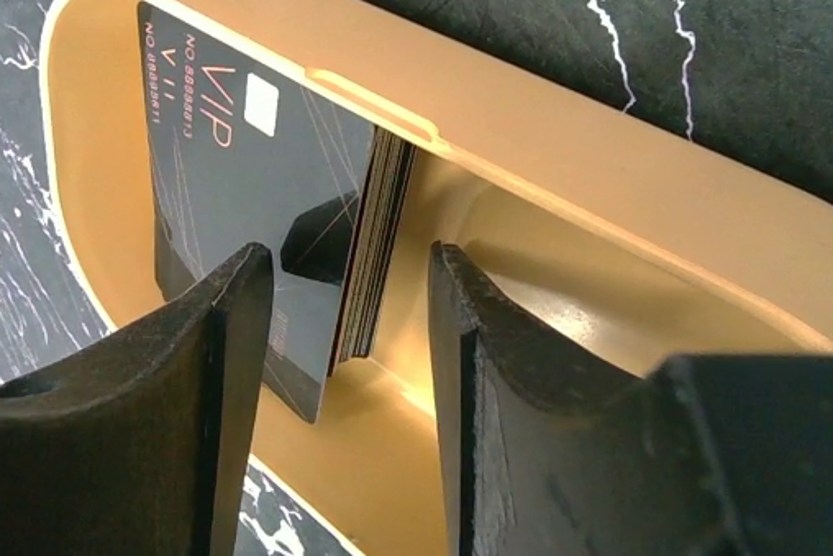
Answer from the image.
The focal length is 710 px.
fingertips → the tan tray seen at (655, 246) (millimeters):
77
